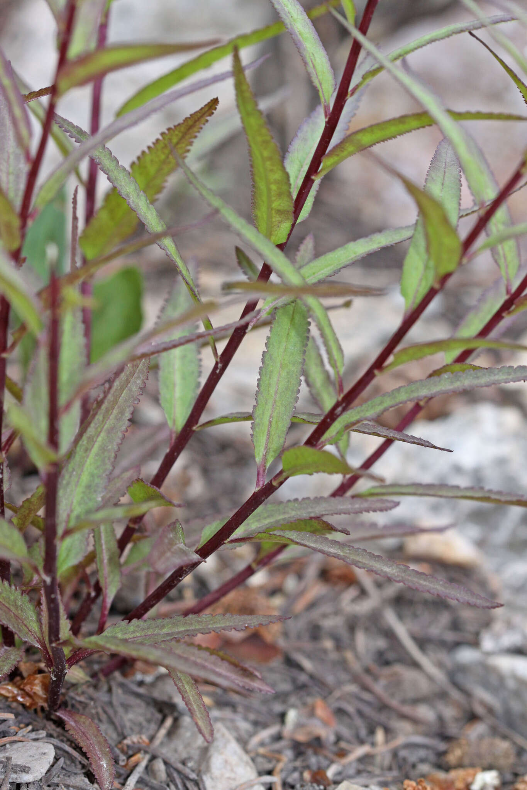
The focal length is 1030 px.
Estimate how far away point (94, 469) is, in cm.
40.8
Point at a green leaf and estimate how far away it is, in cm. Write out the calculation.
Location: (461, 147)
Endpoints: (344, 21), (517, 265)
Size in the image = √((517 − 344)² + (265 − 21)²) = 299 px
Real size ≈ 10.2 cm
Depth = focal length × real size / size in the image = 1030 × 10.2 / 299 = 35.1 cm
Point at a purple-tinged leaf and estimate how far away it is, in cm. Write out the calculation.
Location: (113, 132)
Endpoints: (34, 203), (252, 64)
Size in the image = √((252 − 34)² + (203 − 64)²) = 259 px
Real size ≈ 8.7 cm
Depth = focal length × real size / size in the image = 1030 × 8.7 / 259 = 34.6 cm
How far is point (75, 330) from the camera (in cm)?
35.9
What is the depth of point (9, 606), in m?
0.419
